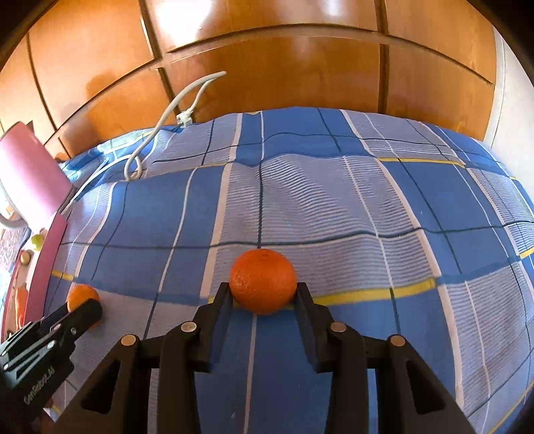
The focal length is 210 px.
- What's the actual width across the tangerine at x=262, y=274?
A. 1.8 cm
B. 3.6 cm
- B
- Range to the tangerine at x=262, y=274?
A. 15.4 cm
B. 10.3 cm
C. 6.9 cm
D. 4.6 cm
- B
